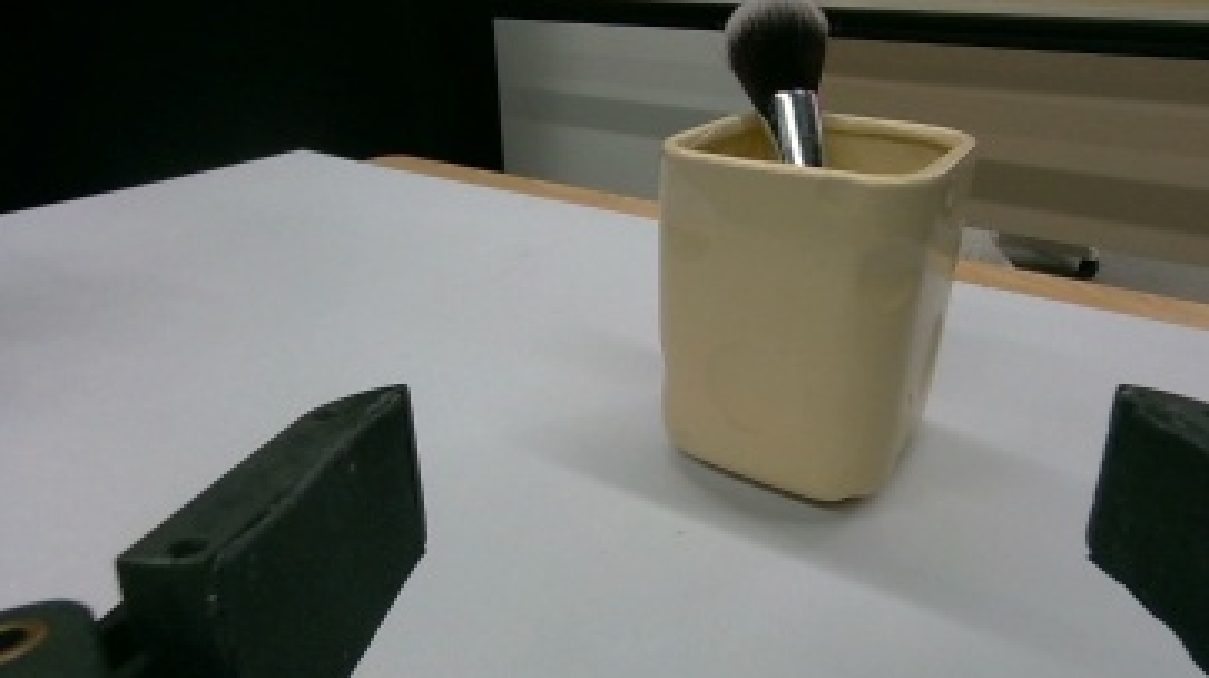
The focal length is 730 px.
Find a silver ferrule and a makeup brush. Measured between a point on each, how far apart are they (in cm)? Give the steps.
Silver ferrule: at (796, 125), depth ≈ 23.9 cm
Makeup brush: at (776, 25), depth ≈ 23.7 cm
Gap in the image plane ≈ 3.3 cm
Depth gap = 23.9 - 23.7 = 0.2 cm
Distance = √(gap in the image plane² + depth gap²) = √(3.3² + 0.2²) = 3.3 cm
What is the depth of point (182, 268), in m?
0.415
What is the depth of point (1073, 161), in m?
1.260
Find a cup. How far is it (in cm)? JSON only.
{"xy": [806, 248], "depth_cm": 19.3}
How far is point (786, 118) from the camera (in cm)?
24.0
